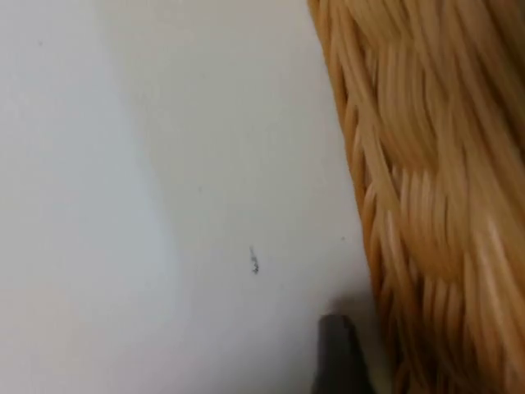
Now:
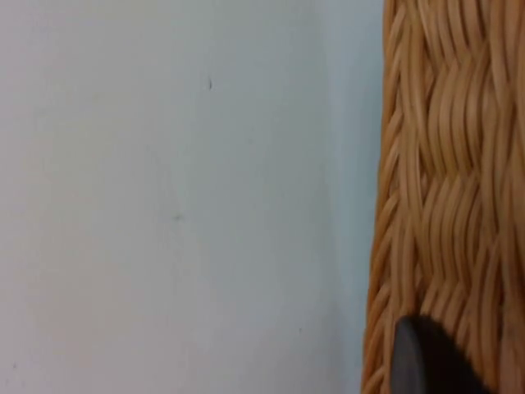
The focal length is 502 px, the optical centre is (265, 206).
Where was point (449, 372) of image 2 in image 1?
on the gripper
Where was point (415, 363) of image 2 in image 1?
on the gripper
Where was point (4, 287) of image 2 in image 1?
out of view
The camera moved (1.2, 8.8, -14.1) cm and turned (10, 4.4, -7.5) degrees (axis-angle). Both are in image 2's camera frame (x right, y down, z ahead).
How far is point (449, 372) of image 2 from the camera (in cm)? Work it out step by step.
In image 1: it moves with the camera, so can't triangulate
Depth by eye ≈ 8.7 cm
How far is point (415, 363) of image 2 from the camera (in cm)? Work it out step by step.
In image 1: it moves with the camera, so can't triangulate
Depth by eye ≈ 9.7 cm
